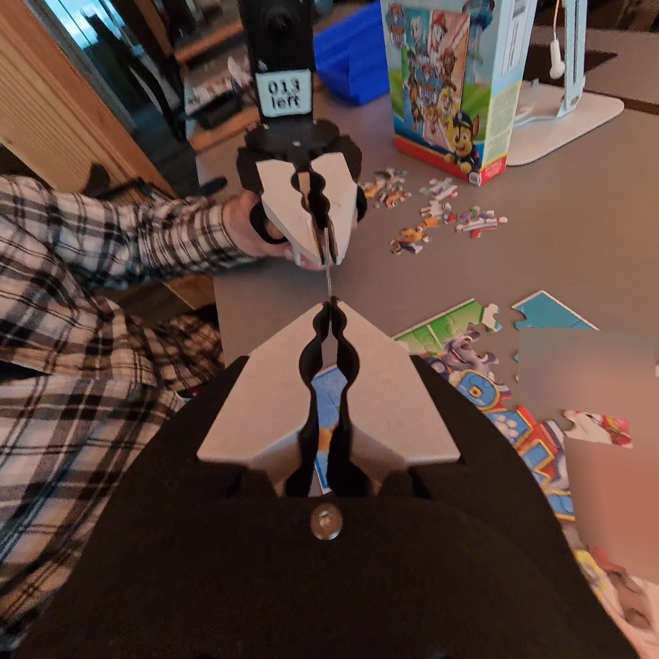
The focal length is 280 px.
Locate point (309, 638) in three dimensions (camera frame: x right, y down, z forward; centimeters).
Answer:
(-0.3, 4.2, 3.8)

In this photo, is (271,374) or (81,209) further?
(81,209)

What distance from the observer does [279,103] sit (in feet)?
0.708

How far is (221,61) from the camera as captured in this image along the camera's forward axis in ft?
4.529

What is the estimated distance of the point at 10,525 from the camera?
21.8 centimetres

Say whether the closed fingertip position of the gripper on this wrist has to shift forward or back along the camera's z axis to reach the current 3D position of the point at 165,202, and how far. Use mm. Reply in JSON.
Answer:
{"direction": "forward", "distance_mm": 245}

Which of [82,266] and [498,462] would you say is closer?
[498,462]

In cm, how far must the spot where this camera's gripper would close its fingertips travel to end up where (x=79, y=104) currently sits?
80.5

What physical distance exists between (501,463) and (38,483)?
13.33 inches

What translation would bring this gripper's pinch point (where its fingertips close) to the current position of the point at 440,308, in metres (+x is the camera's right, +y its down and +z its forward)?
(0.109, -0.006, 0.121)

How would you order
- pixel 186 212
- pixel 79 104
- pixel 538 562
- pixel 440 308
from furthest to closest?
1. pixel 79 104
2. pixel 186 212
3. pixel 440 308
4. pixel 538 562

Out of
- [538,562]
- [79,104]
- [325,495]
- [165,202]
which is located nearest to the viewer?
[538,562]

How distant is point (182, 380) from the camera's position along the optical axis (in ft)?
1.227

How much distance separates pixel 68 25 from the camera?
4.345m

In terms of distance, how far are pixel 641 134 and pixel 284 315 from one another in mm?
461

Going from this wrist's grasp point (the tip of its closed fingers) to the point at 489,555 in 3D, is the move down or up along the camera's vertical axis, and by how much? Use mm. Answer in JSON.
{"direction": "down", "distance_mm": 52}

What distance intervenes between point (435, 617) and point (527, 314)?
26.5 cm

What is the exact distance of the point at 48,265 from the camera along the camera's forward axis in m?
0.290

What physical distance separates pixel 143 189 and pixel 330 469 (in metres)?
0.706

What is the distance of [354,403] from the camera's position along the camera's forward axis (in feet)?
0.255

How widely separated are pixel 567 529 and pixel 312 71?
0.346 meters

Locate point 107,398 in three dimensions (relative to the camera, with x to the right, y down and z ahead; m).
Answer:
(-0.222, 0.069, 0.276)

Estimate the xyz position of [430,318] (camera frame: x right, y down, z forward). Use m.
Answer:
(0.099, -0.011, 0.271)

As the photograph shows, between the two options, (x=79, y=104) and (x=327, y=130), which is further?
(x=79, y=104)

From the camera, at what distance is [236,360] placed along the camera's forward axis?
9.3cm

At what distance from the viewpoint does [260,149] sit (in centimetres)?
20.5

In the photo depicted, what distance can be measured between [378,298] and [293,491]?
0.202 meters
